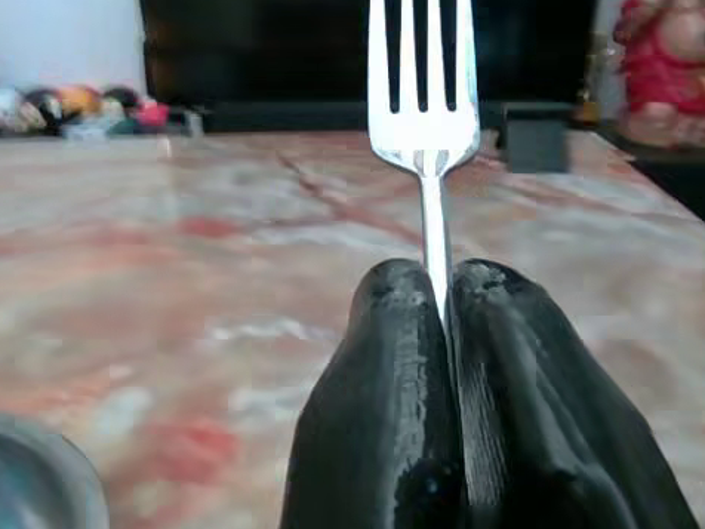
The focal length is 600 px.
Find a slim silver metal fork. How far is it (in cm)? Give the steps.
Location: (427, 144)
Edges: (374, 149), (478, 144)
Size in pixels = sqrt((478 - 374)^2 + (149 - 144)^2) = 104 px
Real size ≈ 2.2 cm
Depth = focal length * real size / size in pixels = 600 * 2.2 / 104 = 12.7 cm
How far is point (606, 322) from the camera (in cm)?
33.5
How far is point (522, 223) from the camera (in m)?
0.468
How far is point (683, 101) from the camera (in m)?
1.247
